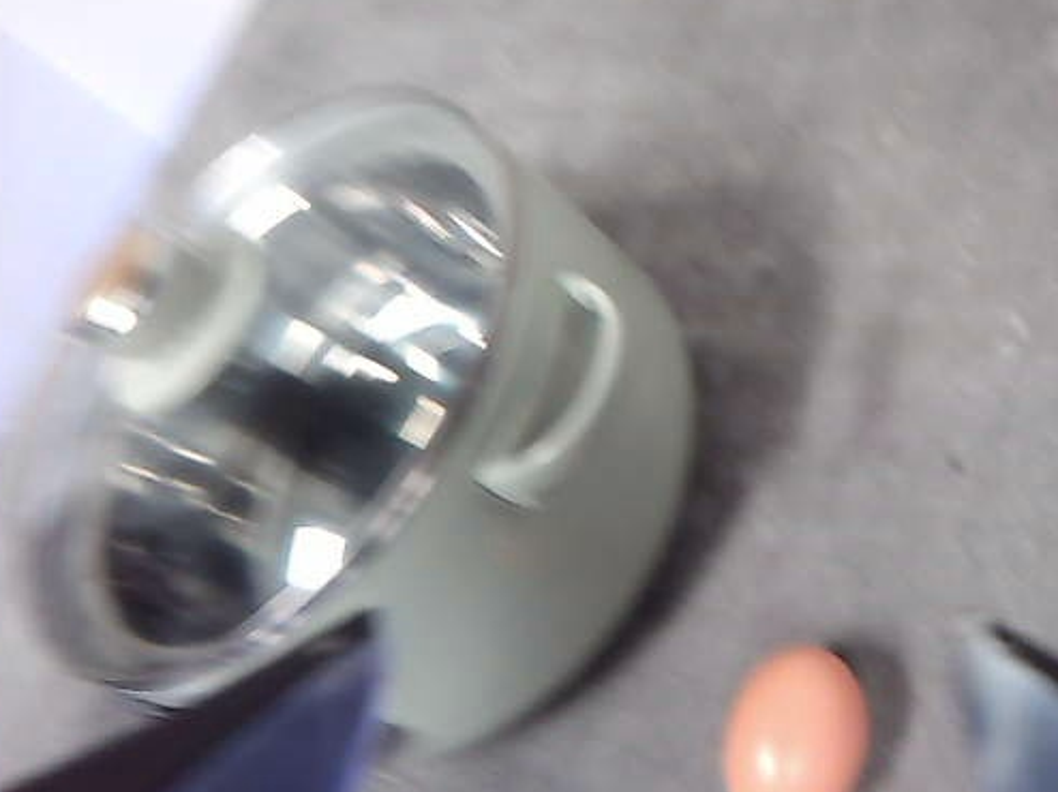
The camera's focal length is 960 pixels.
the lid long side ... 235 mm.
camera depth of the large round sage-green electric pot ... 447 mm.
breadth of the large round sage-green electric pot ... 207 mm.
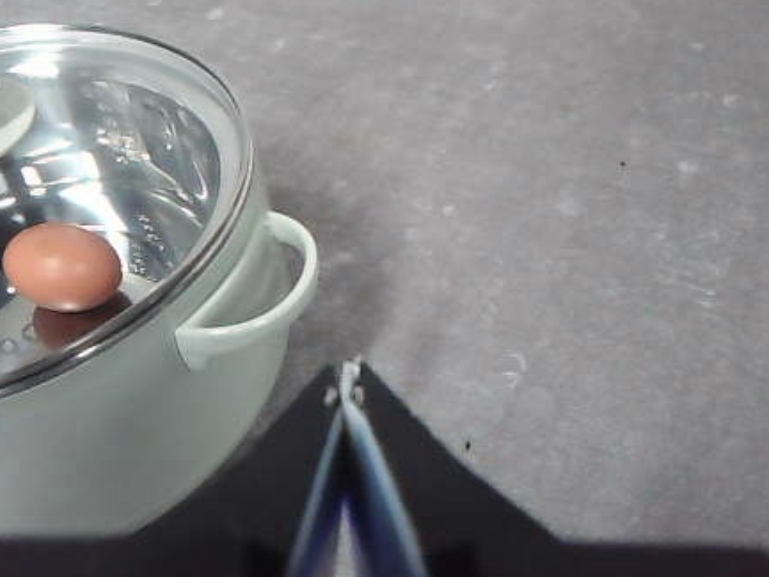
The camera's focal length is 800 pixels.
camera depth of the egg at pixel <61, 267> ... 358 mm.
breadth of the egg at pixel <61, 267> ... 51 mm.
